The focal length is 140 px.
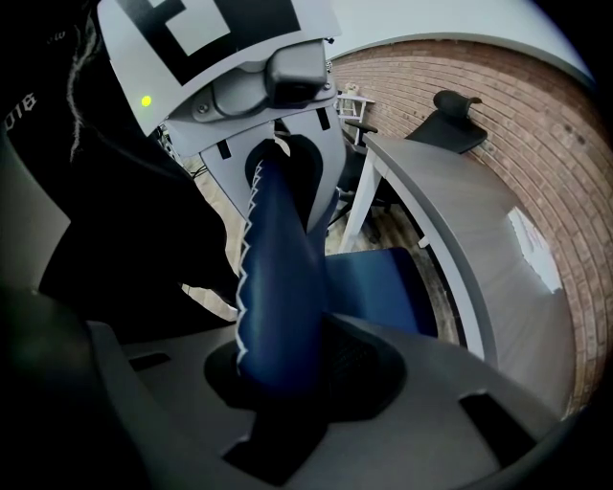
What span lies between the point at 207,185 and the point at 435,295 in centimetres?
245.4

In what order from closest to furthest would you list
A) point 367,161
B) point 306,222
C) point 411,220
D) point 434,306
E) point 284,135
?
point 284,135, point 306,222, point 367,161, point 434,306, point 411,220

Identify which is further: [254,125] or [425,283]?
[425,283]

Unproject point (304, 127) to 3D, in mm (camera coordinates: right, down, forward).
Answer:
(-1, -73, 77)

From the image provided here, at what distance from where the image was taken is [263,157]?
0.345 feet

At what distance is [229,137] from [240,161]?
0.016m

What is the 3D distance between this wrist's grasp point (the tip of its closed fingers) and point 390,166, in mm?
346

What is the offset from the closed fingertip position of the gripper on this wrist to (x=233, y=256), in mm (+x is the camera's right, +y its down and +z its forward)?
(-521, 45, 872)

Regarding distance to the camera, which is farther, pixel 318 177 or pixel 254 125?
pixel 318 177

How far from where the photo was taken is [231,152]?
7.4cm

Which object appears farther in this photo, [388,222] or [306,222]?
[388,222]

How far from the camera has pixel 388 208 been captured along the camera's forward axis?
3.803 feet

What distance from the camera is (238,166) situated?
0.081 m

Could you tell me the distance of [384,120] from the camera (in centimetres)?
113.8

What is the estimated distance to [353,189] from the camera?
0.715 m

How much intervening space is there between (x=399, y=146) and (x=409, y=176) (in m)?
0.170

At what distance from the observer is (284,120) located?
2.80 inches

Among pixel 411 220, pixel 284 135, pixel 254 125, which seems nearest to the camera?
pixel 254 125

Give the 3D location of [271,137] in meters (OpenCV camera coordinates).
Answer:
(-0.021, -0.065, 0.076)

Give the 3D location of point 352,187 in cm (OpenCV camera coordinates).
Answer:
(24.5, -29.0, 70.7)

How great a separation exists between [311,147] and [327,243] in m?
0.941

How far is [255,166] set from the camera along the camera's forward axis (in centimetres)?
9.4

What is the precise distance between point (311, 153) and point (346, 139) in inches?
107.01

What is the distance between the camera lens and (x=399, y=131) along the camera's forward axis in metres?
0.994

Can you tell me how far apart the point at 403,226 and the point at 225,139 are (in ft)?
4.436

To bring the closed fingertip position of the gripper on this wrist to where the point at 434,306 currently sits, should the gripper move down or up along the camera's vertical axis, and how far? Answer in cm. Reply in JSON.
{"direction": "down", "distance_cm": 37.8}

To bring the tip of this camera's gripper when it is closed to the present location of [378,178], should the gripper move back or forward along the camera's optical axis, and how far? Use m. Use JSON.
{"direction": "forward", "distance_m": 0.314}
